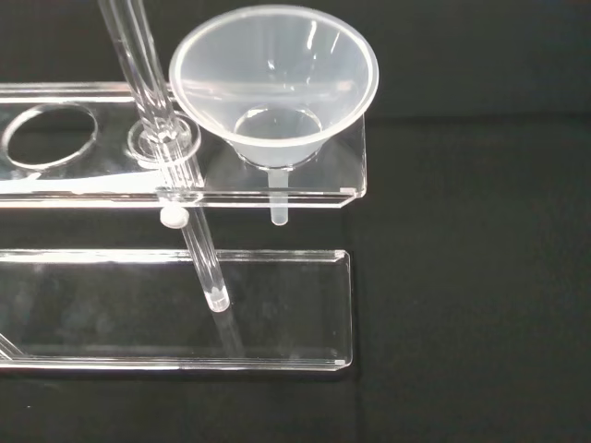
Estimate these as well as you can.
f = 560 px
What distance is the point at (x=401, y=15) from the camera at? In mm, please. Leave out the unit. 642
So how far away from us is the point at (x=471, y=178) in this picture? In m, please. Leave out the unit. 0.497
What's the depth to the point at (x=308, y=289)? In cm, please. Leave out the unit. 43.4
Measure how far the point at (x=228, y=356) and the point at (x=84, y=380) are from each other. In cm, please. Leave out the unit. 10.1
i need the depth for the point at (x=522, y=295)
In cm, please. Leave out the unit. 42.8
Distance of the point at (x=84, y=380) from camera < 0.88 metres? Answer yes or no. yes
